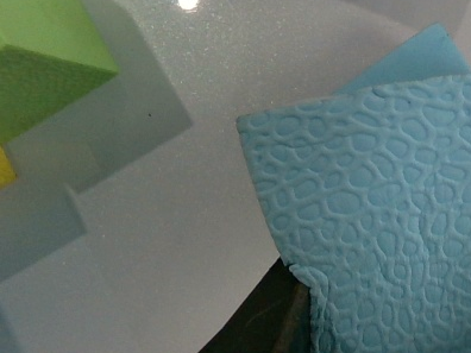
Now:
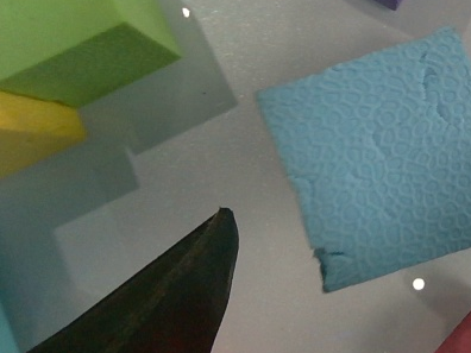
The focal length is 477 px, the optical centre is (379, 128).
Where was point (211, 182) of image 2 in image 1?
[168, 221]
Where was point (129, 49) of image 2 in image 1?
[34, 75]
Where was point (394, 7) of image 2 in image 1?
out of view
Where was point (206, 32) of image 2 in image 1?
[147, 39]
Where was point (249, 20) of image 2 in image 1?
[197, 19]
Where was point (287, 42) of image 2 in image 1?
[245, 42]
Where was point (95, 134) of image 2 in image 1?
[29, 173]
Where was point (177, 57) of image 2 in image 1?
[113, 73]
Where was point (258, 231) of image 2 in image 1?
[229, 276]
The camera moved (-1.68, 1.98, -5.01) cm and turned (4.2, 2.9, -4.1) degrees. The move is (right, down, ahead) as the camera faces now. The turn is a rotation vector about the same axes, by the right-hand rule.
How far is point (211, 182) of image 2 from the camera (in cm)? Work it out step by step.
In image 1: (168, 221)
Lens distortion: small
With the camera's turn undone = (168, 221) rotated by (-4.2, -2.9, 4.1) degrees = (127, 244)
Disparity in x = 127 - 211 = -84 px
Pixels from centre = 127 - 379 = -252 px
Depth = (focal length * move right - pixels from centre * move ahead) / disparity = (477 * (-1.68) - (-252) * (-5.01)) / (-84) = (-801.36 - 1262.52) / (-84) = -2063.88 / (-84) = 24.6 cm
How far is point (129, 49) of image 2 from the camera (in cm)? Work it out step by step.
In image 1: (34, 75)
Lens distortion: too large to triangulate
Depth ≈ 21.2 cm
